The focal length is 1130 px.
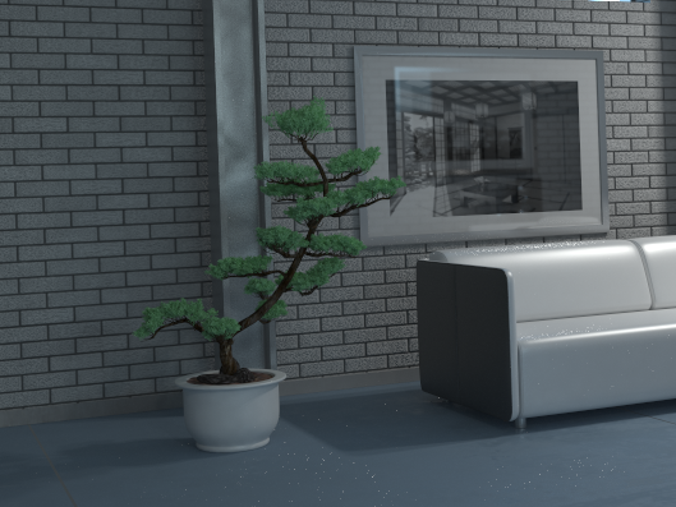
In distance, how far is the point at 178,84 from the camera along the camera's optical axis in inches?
212

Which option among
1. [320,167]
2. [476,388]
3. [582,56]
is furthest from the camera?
[582,56]

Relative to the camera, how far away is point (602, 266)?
5.34 m

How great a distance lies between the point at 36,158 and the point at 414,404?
2042 millimetres

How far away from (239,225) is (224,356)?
91 centimetres

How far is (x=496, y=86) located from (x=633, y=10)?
3.28 feet

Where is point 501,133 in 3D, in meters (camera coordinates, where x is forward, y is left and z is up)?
(5.97, -0.87, 0.64)

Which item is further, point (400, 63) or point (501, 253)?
point (400, 63)

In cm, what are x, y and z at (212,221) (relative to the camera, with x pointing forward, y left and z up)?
(530, 58, 15)

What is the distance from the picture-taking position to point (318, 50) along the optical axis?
5608mm

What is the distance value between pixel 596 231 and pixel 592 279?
3.15 ft

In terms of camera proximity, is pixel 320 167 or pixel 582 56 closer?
pixel 320 167

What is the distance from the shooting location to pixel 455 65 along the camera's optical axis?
19.2 ft

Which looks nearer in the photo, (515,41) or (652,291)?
(652,291)

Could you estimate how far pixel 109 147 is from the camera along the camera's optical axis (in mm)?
5272

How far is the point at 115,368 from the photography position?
533 centimetres

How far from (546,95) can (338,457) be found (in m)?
2.65

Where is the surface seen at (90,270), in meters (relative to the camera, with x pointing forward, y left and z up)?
(5.27, 1.13, -0.07)

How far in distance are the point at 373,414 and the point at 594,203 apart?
196 cm

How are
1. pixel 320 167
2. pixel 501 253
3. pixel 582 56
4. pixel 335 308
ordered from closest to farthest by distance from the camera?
pixel 320 167 < pixel 501 253 < pixel 335 308 < pixel 582 56

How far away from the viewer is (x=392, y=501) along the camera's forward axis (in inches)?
144

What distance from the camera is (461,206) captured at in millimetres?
5904

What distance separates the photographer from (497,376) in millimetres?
4569
